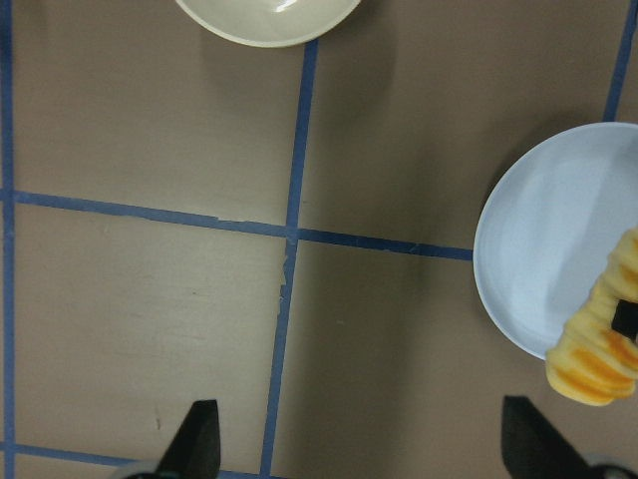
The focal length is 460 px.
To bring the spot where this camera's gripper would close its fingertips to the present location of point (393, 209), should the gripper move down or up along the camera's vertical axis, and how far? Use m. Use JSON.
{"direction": "up", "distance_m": 0.085}

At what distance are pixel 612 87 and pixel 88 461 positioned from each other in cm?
56.5

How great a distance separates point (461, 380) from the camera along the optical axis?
0.417 m

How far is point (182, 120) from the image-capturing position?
37.4 cm

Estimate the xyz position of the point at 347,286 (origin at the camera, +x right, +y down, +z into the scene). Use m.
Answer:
(0.022, 0.039, 0.401)

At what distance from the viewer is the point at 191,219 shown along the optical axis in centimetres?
39.0

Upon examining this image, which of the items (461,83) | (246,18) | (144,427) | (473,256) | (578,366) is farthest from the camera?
(144,427)

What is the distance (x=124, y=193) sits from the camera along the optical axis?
0.386 metres

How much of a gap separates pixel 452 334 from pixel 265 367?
0.553 ft

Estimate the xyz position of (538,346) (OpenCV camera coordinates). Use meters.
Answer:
(0.182, 0.088, 0.387)

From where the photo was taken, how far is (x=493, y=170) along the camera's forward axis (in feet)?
1.253

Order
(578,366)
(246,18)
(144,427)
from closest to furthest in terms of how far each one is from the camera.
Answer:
(578,366)
(246,18)
(144,427)

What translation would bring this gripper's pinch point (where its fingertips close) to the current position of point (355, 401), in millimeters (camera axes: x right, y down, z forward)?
(18, 88, 261)

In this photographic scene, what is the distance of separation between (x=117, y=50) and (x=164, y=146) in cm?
8.1

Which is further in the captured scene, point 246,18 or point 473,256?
point 473,256

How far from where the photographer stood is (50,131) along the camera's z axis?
0.377m

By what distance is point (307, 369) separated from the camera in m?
0.416

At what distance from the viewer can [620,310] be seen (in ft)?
0.877

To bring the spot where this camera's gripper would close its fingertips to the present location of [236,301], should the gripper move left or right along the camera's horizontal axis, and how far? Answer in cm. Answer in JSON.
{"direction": "left", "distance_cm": 8.7}

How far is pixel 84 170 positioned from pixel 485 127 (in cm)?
33.2

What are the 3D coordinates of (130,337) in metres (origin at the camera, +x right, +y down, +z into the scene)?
(-0.170, 0.086, 0.411)

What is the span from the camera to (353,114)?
37.3cm

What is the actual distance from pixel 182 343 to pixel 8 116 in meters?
0.236

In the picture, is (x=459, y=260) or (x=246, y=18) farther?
(x=459, y=260)

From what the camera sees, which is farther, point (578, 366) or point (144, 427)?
point (144, 427)

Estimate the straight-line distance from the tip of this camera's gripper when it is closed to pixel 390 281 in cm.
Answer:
24.5

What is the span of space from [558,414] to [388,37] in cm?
36.4
